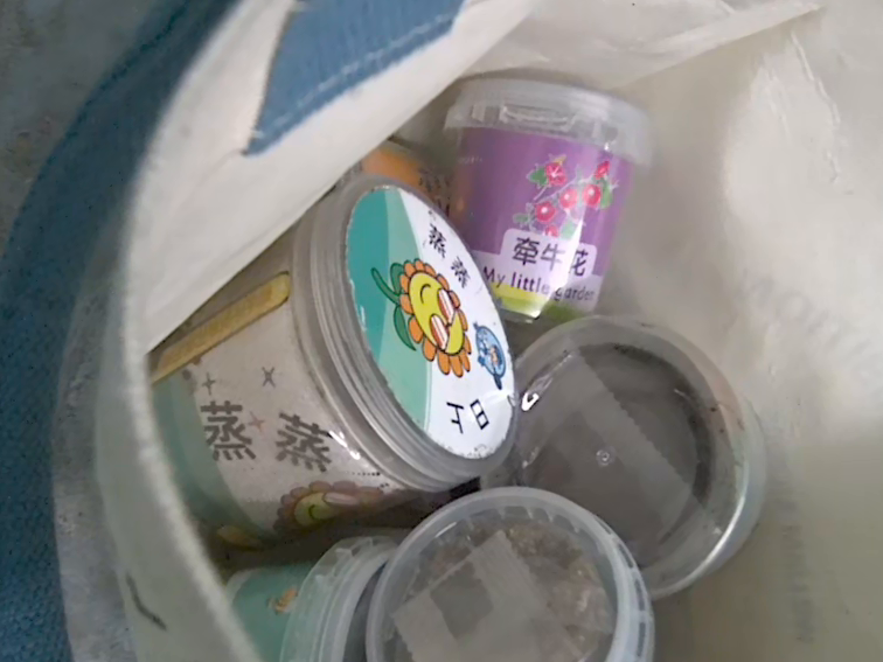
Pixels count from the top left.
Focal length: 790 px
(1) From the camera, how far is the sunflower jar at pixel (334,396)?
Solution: Around 8.2 inches.
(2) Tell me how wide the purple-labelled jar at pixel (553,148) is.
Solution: Around 2.2 inches.
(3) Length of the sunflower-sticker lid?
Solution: Around 3.0 inches.
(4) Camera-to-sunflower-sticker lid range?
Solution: Around 8.7 inches.
